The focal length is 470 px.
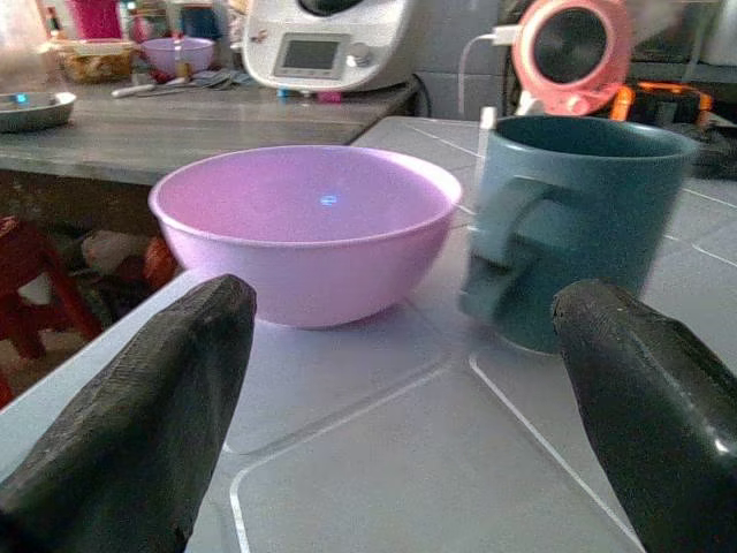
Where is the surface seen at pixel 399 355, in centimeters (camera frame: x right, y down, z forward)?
(1.3, 3.6, 20.0)

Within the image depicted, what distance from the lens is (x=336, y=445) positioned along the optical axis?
6.19 inches

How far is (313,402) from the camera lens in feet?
0.569

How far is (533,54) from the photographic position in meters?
0.587

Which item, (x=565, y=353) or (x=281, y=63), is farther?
(x=281, y=63)

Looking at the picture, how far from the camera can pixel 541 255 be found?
0.172m

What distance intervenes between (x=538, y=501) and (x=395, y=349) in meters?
0.082

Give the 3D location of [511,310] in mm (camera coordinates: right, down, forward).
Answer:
(58, 16, 192)

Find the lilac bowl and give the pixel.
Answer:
(305, 225)

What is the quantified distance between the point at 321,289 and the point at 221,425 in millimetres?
96

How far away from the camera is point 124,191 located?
19.79 inches

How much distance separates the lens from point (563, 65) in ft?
1.914

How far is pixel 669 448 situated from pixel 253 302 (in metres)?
0.076

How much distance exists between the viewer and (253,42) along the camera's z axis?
0.797 metres

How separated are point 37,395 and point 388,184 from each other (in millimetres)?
189

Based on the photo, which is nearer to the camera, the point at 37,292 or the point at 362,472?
the point at 362,472

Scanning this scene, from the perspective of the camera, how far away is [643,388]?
0.068 metres

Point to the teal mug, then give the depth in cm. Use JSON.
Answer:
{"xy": [582, 220], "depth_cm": 16.4}

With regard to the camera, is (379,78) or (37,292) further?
(37,292)
